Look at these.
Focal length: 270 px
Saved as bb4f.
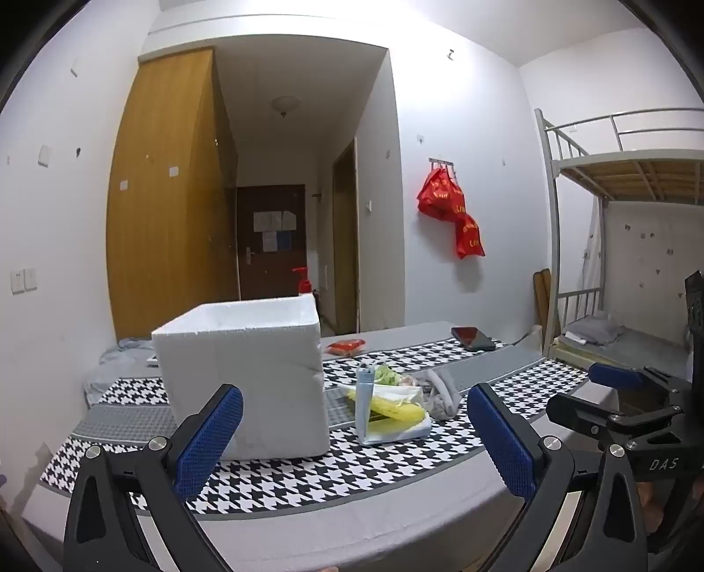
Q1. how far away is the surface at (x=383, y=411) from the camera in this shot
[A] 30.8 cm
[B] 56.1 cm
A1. A

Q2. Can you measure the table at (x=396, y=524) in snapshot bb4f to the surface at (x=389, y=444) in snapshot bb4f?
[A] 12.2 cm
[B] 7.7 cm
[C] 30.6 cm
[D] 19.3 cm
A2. A

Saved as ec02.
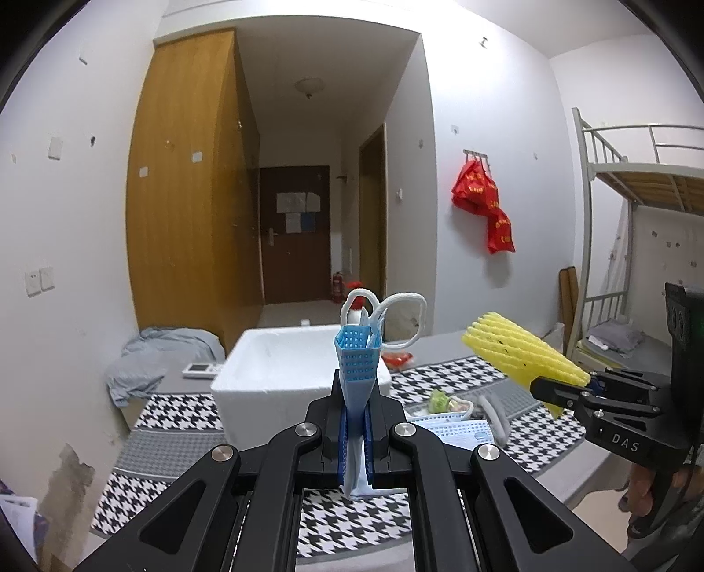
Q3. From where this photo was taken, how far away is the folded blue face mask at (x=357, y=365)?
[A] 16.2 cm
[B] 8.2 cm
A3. B

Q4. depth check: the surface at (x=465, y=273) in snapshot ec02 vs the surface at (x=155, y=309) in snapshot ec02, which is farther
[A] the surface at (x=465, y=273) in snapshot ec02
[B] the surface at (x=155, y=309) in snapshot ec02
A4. A

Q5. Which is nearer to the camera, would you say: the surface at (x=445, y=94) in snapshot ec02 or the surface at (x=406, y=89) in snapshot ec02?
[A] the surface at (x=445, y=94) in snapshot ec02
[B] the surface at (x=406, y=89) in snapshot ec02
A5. A

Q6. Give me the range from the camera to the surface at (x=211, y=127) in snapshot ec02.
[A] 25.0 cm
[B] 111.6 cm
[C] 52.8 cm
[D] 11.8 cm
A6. B

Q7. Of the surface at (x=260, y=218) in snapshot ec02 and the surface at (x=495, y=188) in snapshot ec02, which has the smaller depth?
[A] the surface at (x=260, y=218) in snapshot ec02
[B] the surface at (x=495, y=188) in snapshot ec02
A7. B

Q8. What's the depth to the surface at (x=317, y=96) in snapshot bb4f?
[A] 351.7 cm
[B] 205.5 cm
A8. B

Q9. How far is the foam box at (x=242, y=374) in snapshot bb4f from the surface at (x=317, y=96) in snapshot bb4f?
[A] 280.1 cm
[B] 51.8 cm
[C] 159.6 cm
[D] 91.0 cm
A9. A

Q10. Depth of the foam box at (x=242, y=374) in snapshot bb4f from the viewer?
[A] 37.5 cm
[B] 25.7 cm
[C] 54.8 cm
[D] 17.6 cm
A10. B

